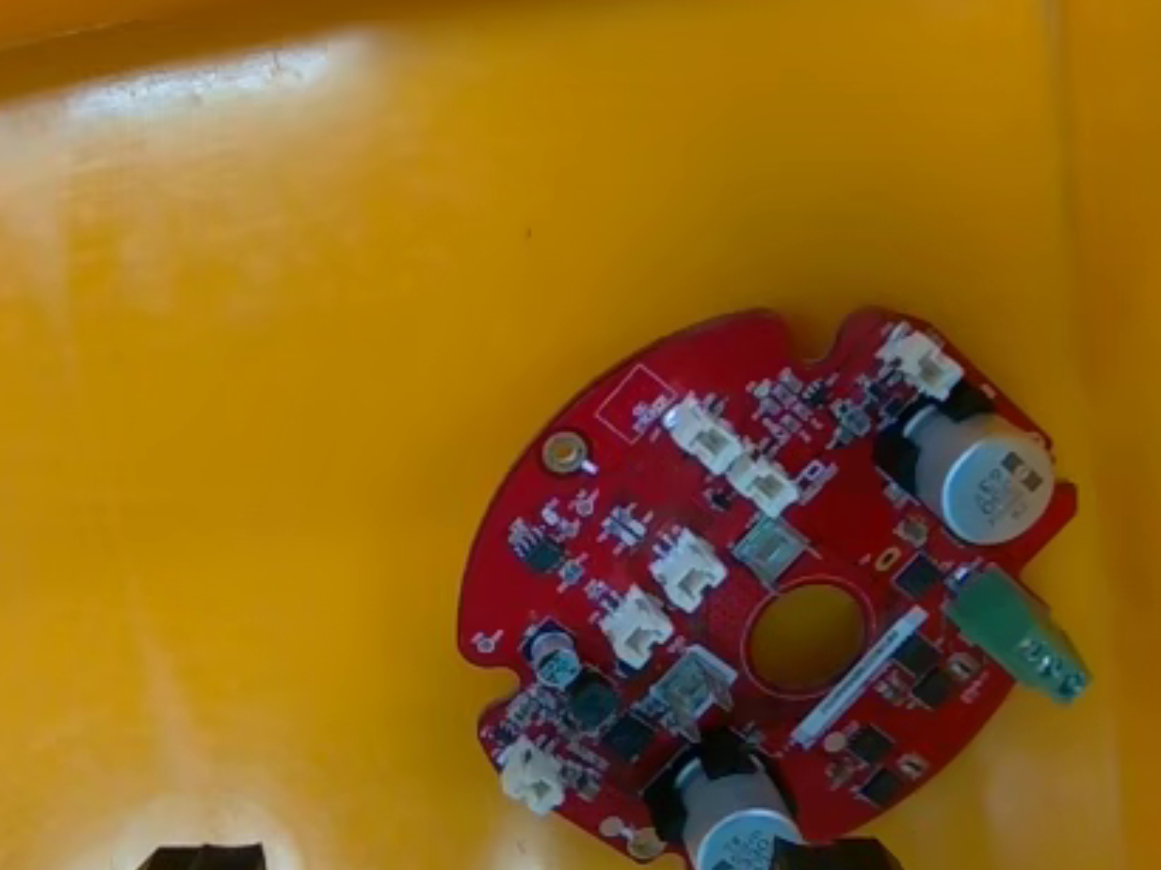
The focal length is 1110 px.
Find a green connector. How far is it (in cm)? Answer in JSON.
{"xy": [1021, 636], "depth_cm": 16.1}
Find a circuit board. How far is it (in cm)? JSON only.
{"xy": [625, 586], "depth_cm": 15.8}
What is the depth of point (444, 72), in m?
0.154
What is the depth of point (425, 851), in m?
0.181
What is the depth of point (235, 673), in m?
0.173
